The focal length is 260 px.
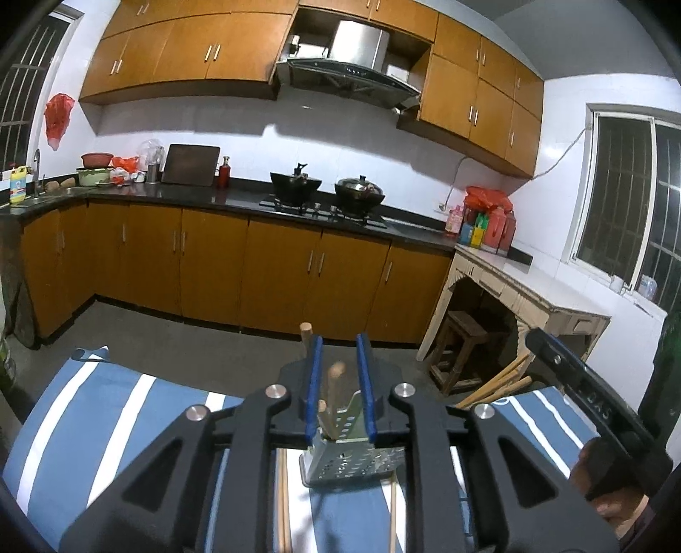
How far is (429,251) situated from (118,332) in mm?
1940

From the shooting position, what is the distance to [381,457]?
0.25 meters

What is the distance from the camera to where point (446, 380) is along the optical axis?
1341 millimetres

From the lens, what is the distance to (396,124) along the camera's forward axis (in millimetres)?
1672

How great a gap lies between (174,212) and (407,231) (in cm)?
137.3

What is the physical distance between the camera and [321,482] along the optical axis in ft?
0.86

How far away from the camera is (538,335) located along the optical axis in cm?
15.4

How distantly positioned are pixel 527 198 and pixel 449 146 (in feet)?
2.54

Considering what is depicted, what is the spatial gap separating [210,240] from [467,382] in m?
1.69

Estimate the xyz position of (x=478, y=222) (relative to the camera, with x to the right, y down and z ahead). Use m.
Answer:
(1.135, -0.451, 1.892)

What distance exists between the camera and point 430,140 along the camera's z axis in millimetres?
1737

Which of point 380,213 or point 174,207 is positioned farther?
point 380,213

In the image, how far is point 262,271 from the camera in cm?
136.6

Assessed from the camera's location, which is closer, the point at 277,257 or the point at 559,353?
the point at 559,353

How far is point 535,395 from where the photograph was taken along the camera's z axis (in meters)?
0.52

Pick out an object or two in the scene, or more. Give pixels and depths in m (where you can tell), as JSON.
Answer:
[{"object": "perforated metal utensil holder", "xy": [349, 462], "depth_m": 0.241}, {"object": "kitchen counter", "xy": [238, 200]}]

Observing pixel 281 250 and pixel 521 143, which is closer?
pixel 281 250

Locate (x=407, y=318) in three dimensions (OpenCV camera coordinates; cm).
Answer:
(43.8, 26.3, 163.1)
